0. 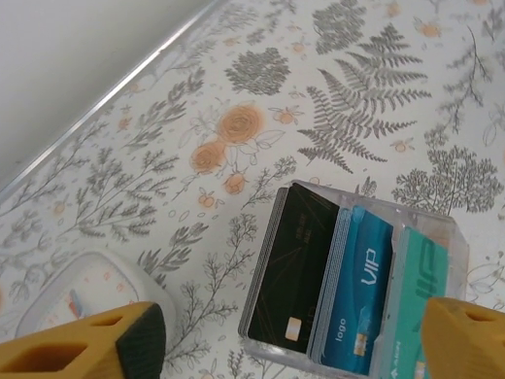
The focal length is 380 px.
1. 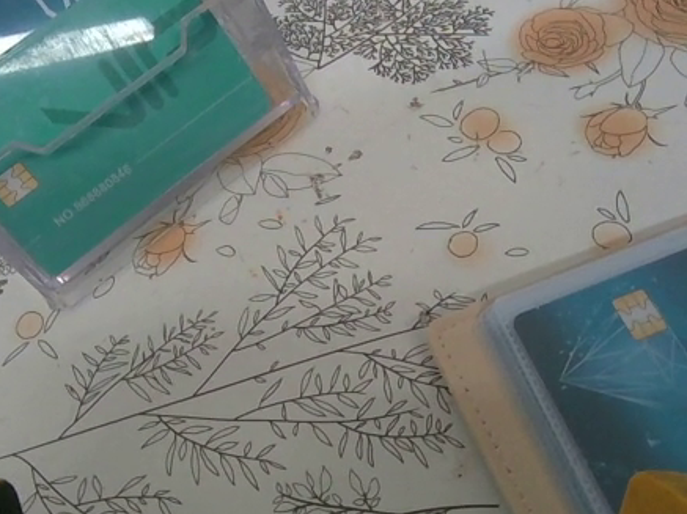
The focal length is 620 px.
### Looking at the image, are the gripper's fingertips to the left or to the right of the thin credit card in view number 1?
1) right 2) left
2

